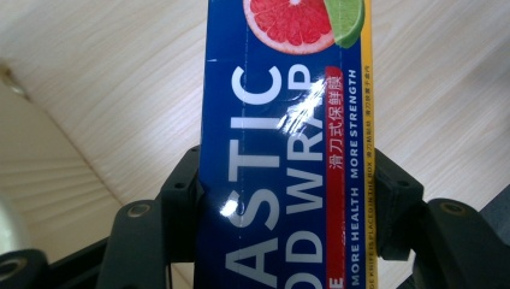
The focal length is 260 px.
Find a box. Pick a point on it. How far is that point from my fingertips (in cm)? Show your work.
Where the fingertips would meet: at (278, 159), depth: about 11.2 cm
Box: at (288, 224), depth: about 7.7 cm
Forward = object depth - fingertip depth = 7.7 - 11.2 = -3.5 cm
Right of the fingertips: about -0.1 cm
Down from the fingertips: about 1.7 cm
Straight-line distance = sqrt(forward^2 + right^2 + down^2) = sqrt((-3.5)^2 + (-0.1)^2 + 1.7^2) = 3.9 cm
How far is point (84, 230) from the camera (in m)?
0.183
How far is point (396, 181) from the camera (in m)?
0.074
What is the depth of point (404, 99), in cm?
29.5
